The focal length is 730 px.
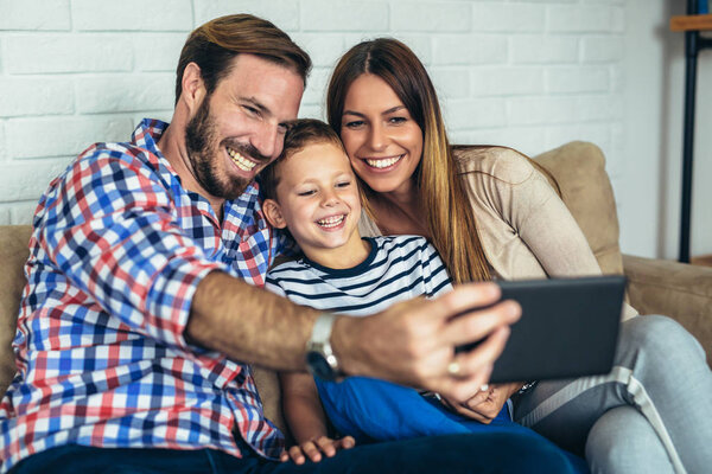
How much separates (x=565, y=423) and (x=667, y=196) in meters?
1.64

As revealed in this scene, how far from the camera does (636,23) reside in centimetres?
257

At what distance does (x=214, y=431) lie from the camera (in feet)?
3.84

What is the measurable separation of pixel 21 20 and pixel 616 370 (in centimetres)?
137

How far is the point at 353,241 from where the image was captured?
1.49 metres

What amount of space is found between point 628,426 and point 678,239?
1.77m

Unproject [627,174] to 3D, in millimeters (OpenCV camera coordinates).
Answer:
(982, -226, 2645)

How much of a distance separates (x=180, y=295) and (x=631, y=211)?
2177 mm

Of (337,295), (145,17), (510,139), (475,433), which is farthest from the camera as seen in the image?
(510,139)

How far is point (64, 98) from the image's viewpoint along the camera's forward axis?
1.59m

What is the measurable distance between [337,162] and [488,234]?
1.19 feet

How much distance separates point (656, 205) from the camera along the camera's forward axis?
2740 mm

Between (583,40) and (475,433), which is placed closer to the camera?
(475,433)

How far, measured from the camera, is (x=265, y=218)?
147 centimetres

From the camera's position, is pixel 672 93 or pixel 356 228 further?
pixel 672 93

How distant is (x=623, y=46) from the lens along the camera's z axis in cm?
249

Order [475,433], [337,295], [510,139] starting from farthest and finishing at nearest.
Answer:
[510,139]
[337,295]
[475,433]

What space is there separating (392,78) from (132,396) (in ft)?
2.72

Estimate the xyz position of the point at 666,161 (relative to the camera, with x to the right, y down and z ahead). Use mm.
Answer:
(1159, -281, 2727)

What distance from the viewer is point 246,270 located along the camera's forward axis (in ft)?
4.46

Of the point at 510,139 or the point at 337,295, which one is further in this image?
the point at 510,139

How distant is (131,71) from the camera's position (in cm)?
166

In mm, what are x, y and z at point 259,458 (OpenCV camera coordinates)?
(-163, 374, 1232)
